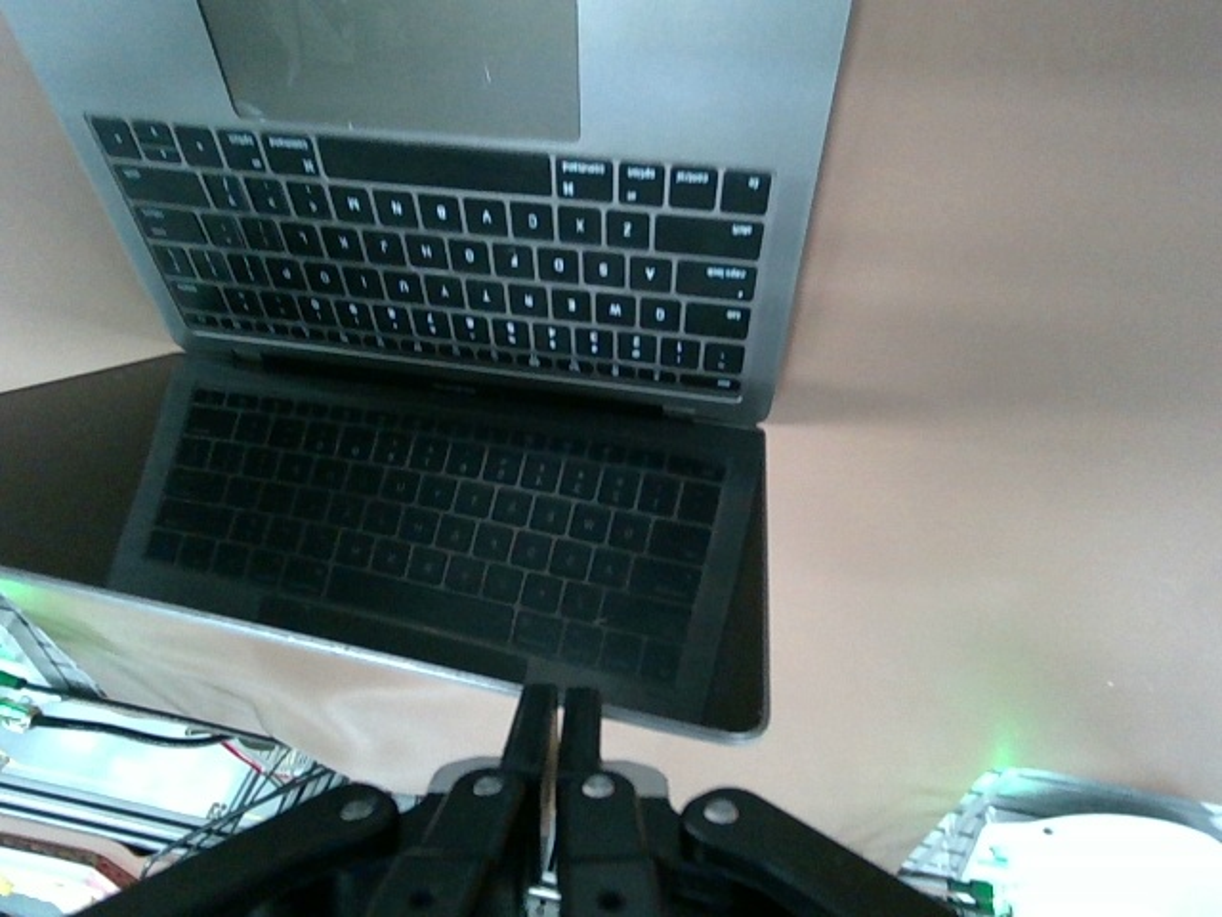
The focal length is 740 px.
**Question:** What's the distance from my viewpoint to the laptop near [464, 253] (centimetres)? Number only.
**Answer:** 30.2

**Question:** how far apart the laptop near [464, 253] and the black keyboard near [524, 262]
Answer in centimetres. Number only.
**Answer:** 2.5

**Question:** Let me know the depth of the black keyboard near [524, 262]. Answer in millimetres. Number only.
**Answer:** 301

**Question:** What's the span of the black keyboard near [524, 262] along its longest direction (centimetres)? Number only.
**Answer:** 27.1

